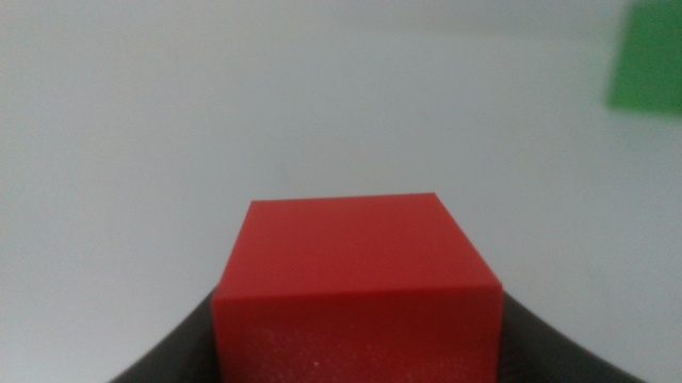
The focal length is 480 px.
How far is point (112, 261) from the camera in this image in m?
0.245

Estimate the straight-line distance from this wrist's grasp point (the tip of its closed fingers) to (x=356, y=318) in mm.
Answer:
33

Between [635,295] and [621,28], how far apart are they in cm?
13.3

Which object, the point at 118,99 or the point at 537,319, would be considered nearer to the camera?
the point at 537,319

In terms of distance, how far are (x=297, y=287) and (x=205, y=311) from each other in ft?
0.081

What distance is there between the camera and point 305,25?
0.724 feet

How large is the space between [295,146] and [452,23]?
3.62 inches

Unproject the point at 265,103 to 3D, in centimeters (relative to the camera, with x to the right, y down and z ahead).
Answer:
(-3.8, -4.3, 22.9)

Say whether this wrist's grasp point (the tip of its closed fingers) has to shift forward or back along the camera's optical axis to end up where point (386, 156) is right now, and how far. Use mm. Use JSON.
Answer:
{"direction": "forward", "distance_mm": 115}

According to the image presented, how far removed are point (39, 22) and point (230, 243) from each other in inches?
5.28

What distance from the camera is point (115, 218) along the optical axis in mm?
240

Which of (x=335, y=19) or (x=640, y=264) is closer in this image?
(x=335, y=19)

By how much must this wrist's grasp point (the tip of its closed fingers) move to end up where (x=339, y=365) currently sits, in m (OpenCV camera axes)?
(-0.005, 0.003, -0.030)

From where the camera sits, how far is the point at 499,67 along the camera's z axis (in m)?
0.225

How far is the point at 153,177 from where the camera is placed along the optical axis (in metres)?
0.237

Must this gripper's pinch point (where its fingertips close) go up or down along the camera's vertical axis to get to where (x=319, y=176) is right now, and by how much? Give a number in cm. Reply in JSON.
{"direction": "up", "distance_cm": 3.7}

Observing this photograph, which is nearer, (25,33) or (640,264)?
(25,33)

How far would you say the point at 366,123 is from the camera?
0.231 m

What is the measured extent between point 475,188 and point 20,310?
24.1 cm

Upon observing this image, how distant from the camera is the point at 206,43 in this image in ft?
0.731

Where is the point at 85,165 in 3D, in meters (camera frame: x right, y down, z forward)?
(-0.126, -0.014, 0.235)

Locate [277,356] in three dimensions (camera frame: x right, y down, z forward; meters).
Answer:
(-0.013, 0.030, 0.088)

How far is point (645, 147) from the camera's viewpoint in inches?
9.12

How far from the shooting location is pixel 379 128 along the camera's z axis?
0.231 metres

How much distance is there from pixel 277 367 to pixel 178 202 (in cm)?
16.8

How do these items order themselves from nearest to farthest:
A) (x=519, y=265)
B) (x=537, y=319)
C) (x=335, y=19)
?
(x=537, y=319), (x=335, y=19), (x=519, y=265)

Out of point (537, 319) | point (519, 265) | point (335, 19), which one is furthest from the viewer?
point (519, 265)
